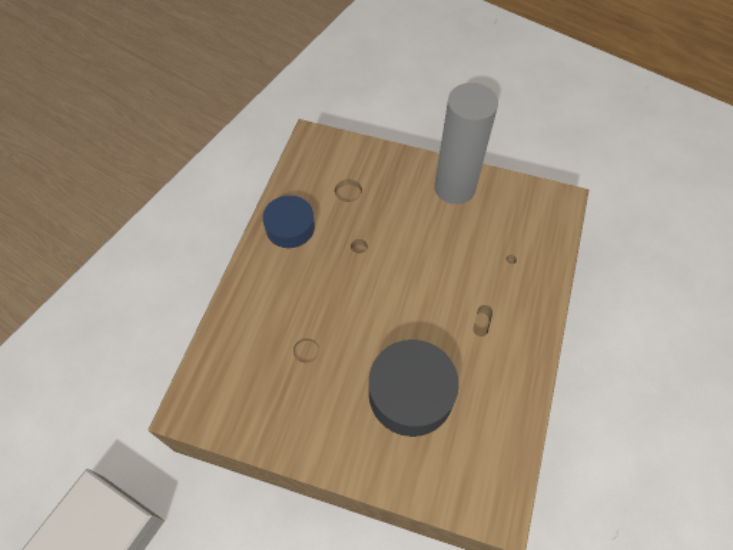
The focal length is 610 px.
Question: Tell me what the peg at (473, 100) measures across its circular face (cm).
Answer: 2.4

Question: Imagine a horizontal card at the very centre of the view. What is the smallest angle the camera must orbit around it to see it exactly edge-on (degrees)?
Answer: 62

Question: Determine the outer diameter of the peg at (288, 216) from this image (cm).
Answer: 2.8

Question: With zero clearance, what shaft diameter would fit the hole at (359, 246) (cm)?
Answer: 0.9

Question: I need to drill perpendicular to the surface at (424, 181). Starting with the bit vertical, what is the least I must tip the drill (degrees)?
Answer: 0

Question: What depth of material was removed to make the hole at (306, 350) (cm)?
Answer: 0.3

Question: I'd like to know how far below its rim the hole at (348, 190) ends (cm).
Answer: 0.6

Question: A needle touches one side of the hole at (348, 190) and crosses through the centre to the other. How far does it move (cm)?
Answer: 1.6

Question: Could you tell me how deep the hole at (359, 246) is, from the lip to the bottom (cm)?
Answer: 0.6

